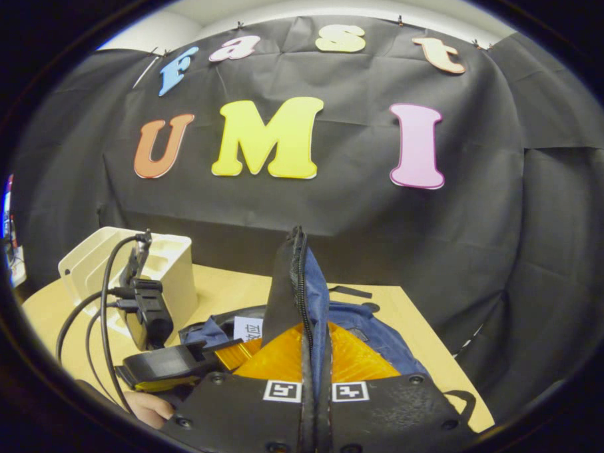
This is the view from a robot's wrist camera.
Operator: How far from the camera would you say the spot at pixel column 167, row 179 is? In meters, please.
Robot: 0.698 m
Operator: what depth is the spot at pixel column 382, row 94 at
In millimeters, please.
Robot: 531 mm
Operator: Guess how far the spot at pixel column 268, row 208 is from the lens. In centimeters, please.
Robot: 64.6 cm
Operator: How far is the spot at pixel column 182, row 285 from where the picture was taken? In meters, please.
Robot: 0.392 m
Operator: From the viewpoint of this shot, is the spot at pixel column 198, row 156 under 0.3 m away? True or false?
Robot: false
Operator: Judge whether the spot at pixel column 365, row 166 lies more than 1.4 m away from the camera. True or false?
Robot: false
